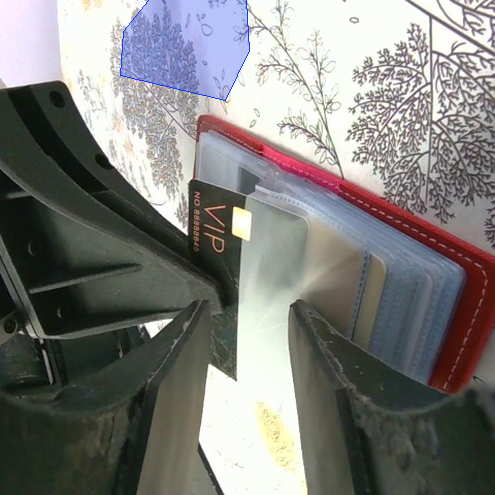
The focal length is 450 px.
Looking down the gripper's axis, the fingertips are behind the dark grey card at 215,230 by 0.033 m.
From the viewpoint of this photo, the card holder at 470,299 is 0.107 m away.
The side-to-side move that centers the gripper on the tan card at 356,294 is 0.030 m to the right.
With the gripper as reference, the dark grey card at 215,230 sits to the left.
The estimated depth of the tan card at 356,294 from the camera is 0.124 m.
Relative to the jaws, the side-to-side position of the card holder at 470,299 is 0.054 m to the right.
